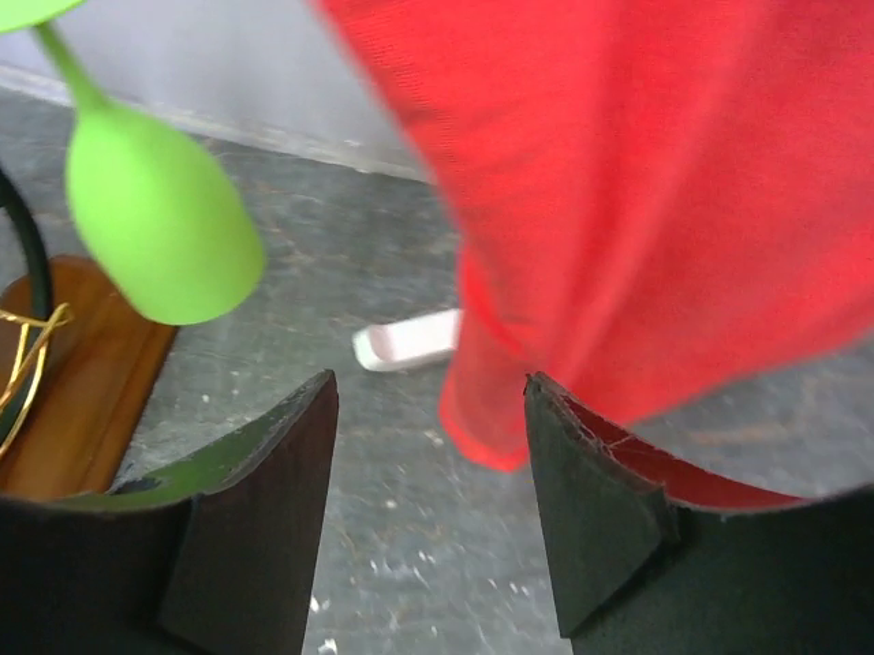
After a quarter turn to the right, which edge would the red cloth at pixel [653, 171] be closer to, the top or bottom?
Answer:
bottom
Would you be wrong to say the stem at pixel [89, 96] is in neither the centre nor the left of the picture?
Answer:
yes
